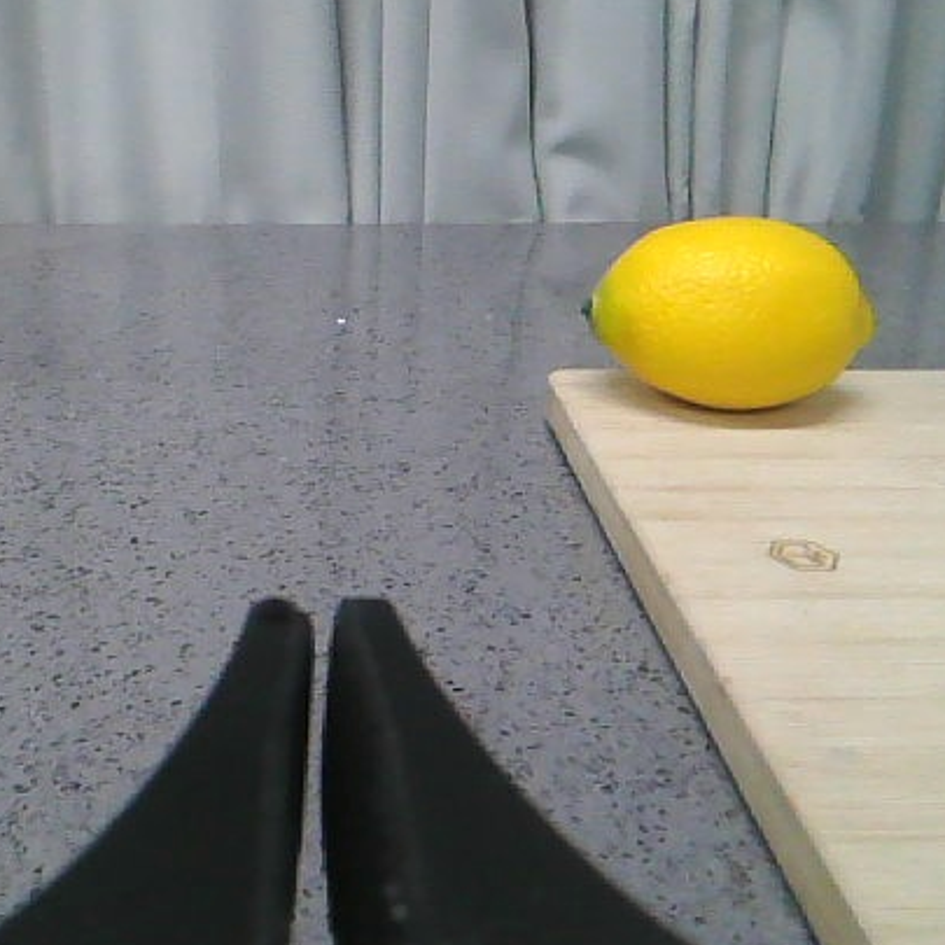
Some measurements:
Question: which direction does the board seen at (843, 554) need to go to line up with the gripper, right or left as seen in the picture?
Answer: left

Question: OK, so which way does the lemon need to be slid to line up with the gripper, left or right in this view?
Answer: left

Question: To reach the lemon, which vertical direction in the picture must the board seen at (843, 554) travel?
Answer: up

